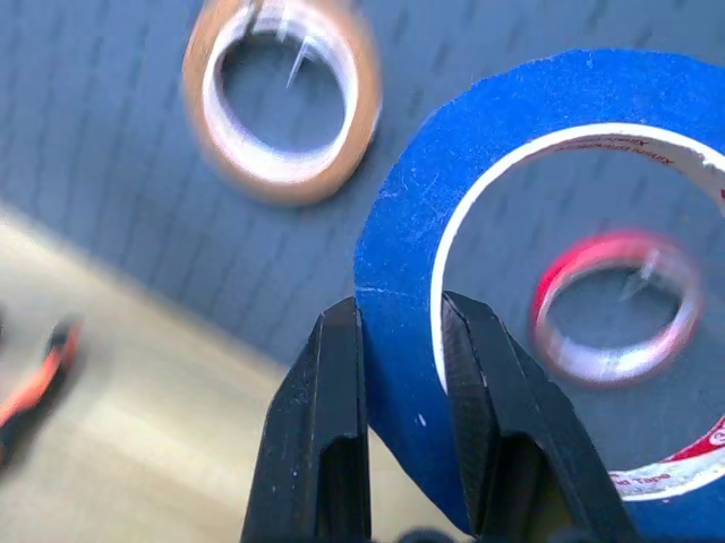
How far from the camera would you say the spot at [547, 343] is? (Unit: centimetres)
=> Somewhere near 26.7 centimetres.
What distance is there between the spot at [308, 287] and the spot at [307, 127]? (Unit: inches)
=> approx 4.0 inches
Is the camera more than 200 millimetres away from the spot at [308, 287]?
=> yes
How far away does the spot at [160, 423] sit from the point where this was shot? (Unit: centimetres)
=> 28.4 centimetres, roughly.
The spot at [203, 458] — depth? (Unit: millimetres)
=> Close to 282 millimetres.
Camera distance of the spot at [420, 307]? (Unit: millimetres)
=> Its depth is about 89 millimetres.
